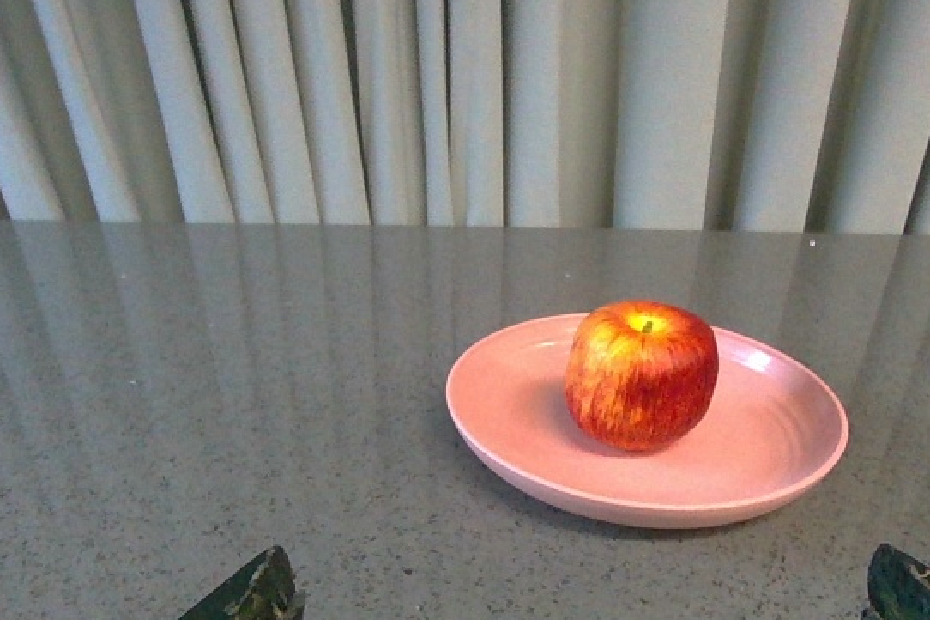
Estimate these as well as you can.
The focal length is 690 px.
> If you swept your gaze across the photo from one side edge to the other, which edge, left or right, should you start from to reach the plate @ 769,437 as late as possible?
left
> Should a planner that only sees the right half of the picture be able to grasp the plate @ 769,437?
yes
